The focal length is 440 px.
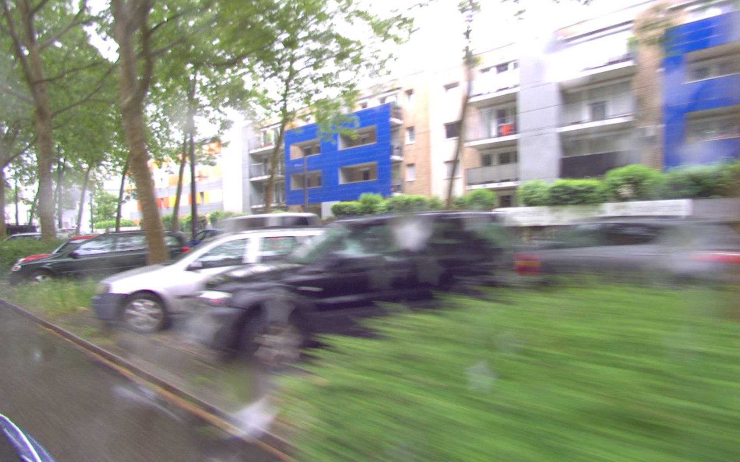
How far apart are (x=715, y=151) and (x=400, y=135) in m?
20.3

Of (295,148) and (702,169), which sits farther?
(295,148)

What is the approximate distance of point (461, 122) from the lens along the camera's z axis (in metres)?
13.8

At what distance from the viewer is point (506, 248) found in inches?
213

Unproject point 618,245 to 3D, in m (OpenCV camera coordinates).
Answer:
(3.97, 0.23, 6.91)

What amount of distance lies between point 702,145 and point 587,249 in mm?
17874

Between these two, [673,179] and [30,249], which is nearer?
[30,249]

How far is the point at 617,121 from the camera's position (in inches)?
935

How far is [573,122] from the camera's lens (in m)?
24.8

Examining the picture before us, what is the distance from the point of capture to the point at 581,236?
7.31m

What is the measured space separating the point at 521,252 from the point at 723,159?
1742cm

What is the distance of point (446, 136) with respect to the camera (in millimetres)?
32365

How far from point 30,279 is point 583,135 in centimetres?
2587

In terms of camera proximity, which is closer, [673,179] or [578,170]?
[673,179]

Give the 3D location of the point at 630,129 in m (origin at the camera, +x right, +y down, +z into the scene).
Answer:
(14.19, -5.37, 23.44)

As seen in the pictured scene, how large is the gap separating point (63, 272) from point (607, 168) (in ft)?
67.1

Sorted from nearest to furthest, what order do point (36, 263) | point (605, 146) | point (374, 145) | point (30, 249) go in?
1. point (36, 263)
2. point (30, 249)
3. point (605, 146)
4. point (374, 145)

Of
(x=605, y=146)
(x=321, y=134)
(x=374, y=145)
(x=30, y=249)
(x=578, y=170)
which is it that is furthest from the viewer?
(x=321, y=134)

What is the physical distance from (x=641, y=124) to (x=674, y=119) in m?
1.96

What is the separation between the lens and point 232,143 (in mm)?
52769

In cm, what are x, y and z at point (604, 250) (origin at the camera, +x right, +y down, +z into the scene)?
(383, 30, 706)

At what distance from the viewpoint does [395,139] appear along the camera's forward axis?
33.7 metres

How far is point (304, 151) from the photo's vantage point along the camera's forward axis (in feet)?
129
